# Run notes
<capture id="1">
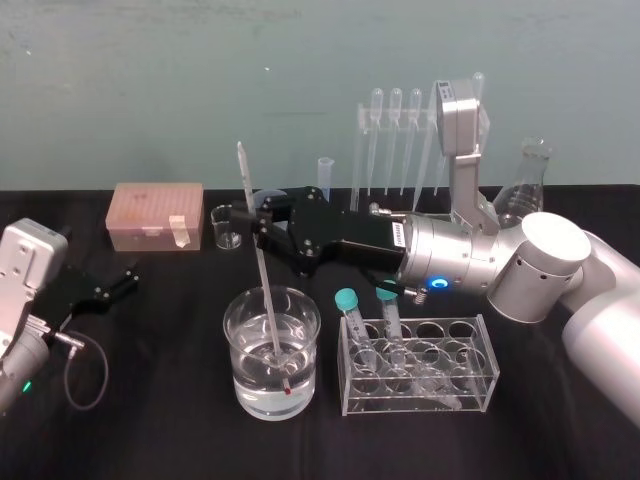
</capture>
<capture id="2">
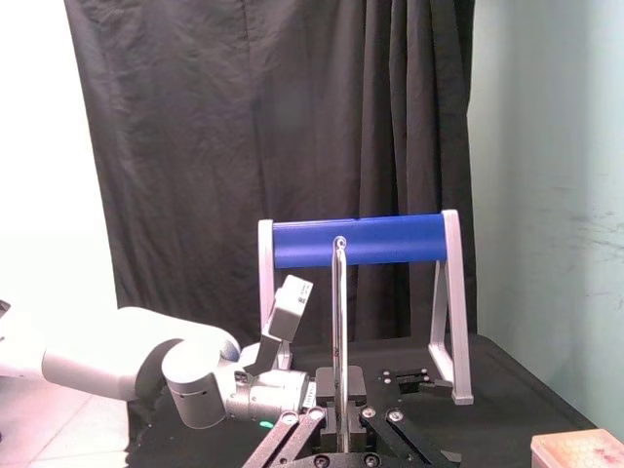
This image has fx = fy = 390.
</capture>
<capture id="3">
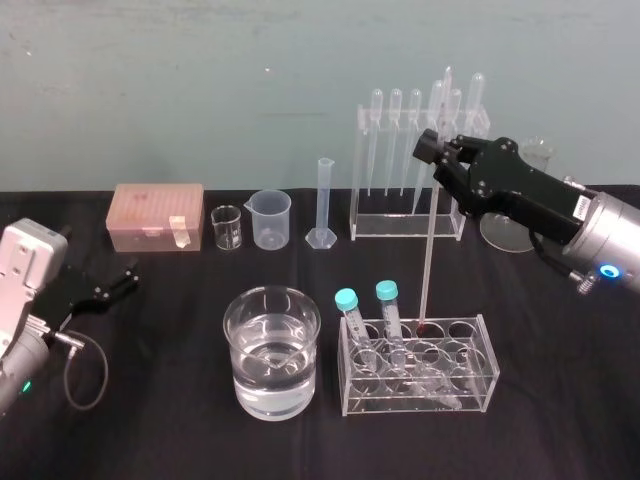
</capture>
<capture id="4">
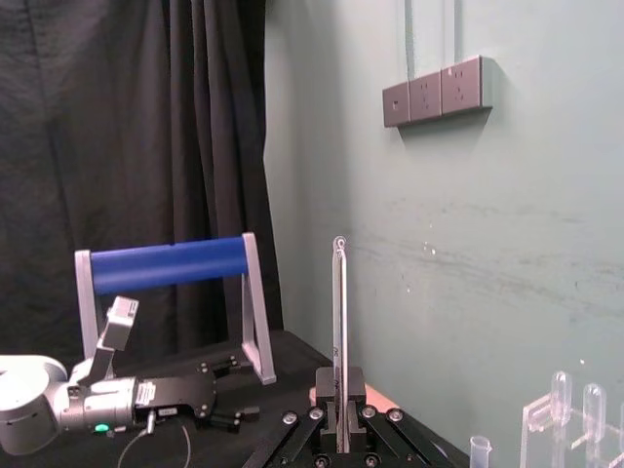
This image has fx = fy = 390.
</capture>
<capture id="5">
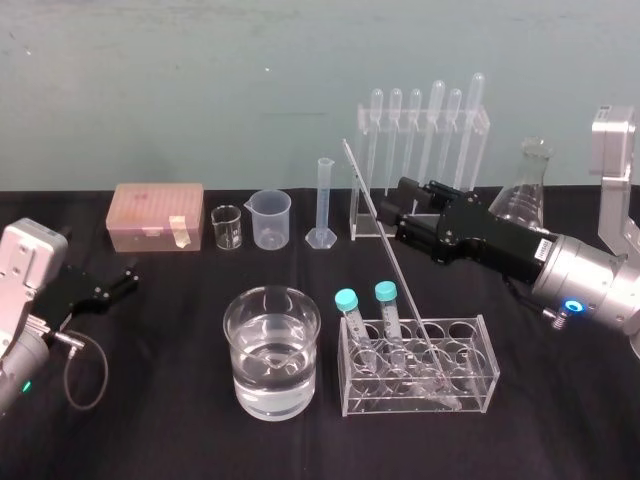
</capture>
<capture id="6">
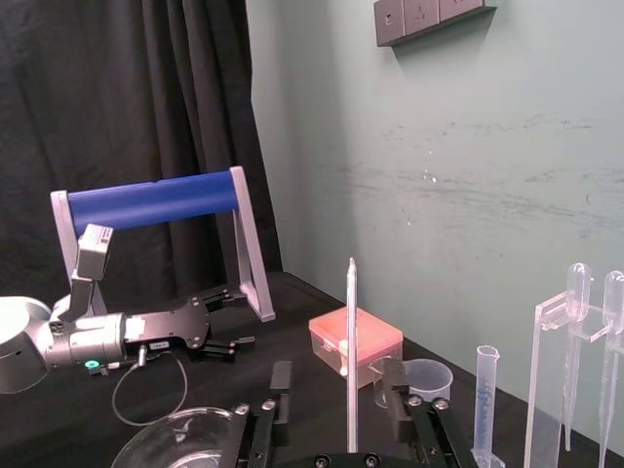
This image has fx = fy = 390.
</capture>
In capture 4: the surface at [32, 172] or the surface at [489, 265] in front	The surface at [489, 265]
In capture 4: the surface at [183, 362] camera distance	2.7 ft
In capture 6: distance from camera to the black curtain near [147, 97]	3.7 ft
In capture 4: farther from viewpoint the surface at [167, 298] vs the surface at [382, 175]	The surface at [167, 298]
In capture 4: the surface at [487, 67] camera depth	2.2 ft
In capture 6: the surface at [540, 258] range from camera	2.2 ft
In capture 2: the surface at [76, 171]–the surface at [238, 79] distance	2.6 ft
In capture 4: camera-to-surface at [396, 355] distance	3.4 ft
